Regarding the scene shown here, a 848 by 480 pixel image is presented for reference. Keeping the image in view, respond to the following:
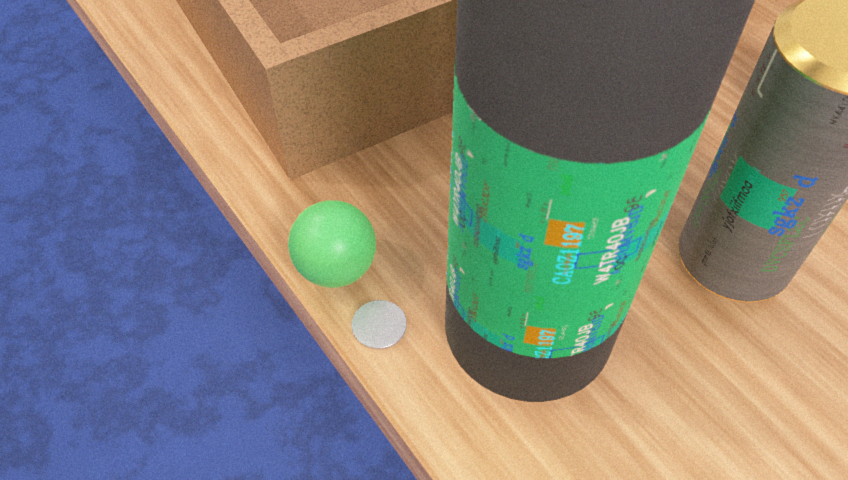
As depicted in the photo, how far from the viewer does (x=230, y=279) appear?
1333mm

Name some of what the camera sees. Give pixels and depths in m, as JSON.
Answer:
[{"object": "ball", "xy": [332, 244], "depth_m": 0.331}]

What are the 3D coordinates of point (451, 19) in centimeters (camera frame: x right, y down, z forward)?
(1.3, -10.8, 37.7)

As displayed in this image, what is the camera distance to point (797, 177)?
0.28 m

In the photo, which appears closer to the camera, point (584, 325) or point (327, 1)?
point (584, 325)

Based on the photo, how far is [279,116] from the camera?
0.36 m

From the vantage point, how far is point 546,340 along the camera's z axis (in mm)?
283

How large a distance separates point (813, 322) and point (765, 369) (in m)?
0.04

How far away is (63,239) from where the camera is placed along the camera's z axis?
1384 mm

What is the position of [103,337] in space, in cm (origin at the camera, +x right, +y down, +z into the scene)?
(-52.7, 16.0, 126.6)

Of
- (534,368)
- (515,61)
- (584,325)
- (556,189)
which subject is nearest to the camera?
(515,61)

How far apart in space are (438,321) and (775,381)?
0.485ft

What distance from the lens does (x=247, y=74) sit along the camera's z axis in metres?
0.38

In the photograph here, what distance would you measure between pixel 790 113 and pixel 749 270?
3.41 inches

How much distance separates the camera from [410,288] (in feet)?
1.18

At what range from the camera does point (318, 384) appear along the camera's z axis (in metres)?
1.22

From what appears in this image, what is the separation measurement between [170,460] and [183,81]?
84.8 cm

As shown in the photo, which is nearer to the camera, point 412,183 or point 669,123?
point 669,123
